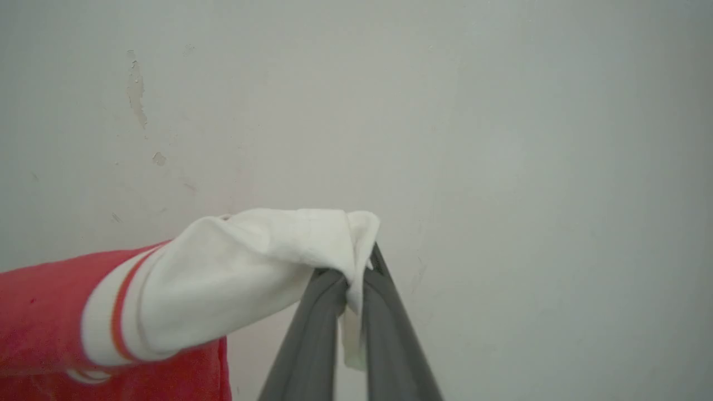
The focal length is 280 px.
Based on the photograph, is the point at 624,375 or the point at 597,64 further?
the point at 624,375

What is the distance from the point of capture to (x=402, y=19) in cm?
32.0

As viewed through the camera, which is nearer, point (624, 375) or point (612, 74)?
point (612, 74)

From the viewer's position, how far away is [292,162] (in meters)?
0.339

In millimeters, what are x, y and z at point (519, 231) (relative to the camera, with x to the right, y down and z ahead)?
(207, 40, 339)

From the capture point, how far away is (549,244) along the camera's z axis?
1.113 ft

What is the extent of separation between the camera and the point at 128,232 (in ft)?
1.109

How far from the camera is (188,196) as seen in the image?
1.102ft

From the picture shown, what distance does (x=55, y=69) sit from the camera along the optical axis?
0.328 m

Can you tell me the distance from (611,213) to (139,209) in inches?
23.22

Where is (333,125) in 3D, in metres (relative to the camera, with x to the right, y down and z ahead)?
(-0.024, -0.090, 0.334)

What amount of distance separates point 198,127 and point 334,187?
18.3cm

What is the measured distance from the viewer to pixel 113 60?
0.329m

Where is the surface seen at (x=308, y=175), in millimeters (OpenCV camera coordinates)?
(-56, -31, 341)

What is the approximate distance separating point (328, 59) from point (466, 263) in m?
0.304

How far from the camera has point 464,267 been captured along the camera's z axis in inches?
13.59

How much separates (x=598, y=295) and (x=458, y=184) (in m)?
0.239

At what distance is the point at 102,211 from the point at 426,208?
0.407 m

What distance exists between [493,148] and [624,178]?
6.70 inches

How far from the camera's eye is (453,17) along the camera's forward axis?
31.5cm
